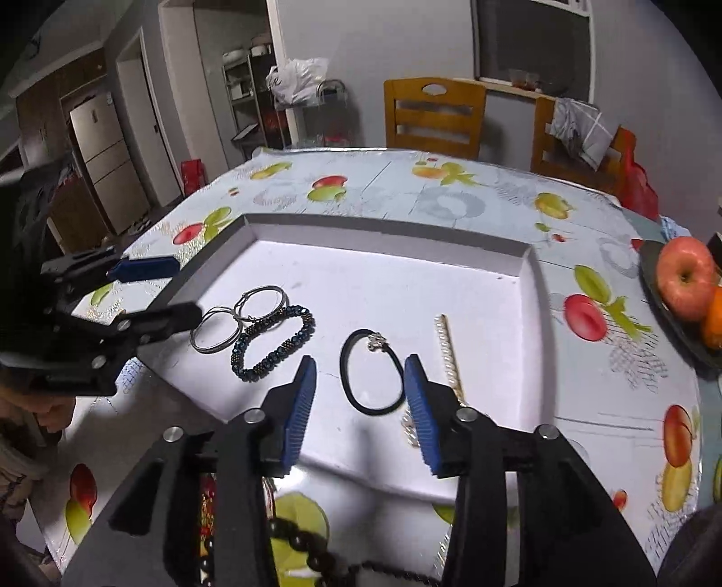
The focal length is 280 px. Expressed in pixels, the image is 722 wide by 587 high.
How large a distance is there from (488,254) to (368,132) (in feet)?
3.985

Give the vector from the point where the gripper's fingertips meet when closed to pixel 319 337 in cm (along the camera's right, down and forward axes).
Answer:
(-2.9, -0.7, 7.0)

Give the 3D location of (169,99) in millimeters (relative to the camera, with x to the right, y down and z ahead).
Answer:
(-1526, -1597, 1418)

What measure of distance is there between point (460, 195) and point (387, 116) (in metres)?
0.875

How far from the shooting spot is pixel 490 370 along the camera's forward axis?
0.164m

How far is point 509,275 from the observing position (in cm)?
21.8

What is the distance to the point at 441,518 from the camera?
107 millimetres

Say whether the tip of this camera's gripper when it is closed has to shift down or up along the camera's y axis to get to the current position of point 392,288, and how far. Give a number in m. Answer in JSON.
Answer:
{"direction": "up", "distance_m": 0.043}

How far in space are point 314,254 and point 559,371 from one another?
23.9 cm

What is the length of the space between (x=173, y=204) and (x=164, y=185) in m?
0.321

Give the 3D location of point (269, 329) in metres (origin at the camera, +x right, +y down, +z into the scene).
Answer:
(-0.069, 0.026, 0.208)

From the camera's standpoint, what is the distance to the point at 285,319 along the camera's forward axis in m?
0.214

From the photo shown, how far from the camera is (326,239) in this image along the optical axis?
0.266 metres

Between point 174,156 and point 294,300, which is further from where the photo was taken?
point 174,156

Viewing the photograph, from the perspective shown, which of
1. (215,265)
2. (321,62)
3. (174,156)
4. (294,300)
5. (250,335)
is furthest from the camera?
(174,156)

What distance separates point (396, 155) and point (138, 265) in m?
0.452

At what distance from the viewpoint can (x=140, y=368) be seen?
7.47 inches

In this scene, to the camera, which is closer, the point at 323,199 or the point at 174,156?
the point at 323,199

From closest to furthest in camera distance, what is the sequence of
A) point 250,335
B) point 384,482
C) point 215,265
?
point 384,482 < point 250,335 < point 215,265

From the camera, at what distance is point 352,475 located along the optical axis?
131mm

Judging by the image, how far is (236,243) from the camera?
28.2cm

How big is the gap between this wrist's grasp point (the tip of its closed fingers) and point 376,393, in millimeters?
44

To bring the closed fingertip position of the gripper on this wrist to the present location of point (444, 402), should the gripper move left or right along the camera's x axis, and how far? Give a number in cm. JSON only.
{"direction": "right", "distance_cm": 2.8}

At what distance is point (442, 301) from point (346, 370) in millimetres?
92

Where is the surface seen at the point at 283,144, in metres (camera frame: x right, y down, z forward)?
(-0.679, -1.376, 2.191)

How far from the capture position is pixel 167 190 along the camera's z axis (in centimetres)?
259.6

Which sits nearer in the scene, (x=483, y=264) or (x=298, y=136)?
(x=483, y=264)
